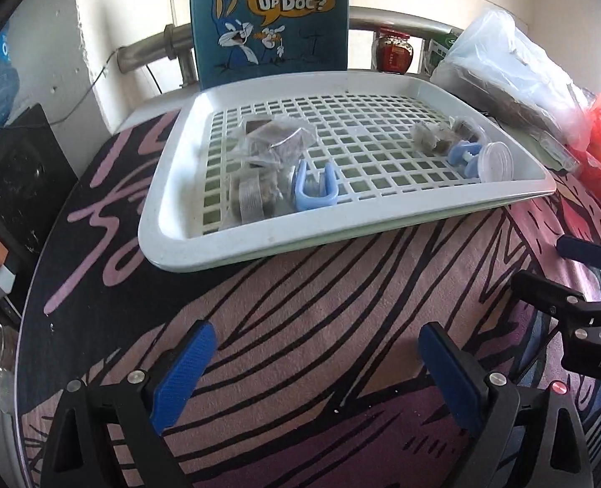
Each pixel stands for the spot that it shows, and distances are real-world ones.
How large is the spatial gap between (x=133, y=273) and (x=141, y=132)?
237 millimetres

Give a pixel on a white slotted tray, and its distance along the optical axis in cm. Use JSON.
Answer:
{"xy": [214, 244], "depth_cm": 10.4}

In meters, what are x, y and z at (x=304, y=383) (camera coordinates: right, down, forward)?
(0.001, 0.061, 0.100)

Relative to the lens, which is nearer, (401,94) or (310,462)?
(310,462)

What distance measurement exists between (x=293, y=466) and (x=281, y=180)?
137 millimetres

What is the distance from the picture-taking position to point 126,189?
19.5cm

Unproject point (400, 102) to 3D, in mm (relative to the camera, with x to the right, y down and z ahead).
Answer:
(121, -178, 268)

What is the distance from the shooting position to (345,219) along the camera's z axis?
10.8cm

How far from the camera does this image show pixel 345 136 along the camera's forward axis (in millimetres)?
206

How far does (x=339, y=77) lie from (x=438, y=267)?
263 millimetres

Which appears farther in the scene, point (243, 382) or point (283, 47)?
point (283, 47)

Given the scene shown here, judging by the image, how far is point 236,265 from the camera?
14.0 centimetres

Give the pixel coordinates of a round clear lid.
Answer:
(498,163)

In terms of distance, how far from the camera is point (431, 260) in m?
0.14

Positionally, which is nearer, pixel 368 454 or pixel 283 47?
pixel 368 454

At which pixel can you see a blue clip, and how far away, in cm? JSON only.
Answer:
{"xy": [317, 200], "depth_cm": 12.4}

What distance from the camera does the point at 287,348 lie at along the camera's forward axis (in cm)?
11.1

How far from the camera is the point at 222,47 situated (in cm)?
31.3

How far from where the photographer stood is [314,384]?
99 mm

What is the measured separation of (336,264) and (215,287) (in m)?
0.07
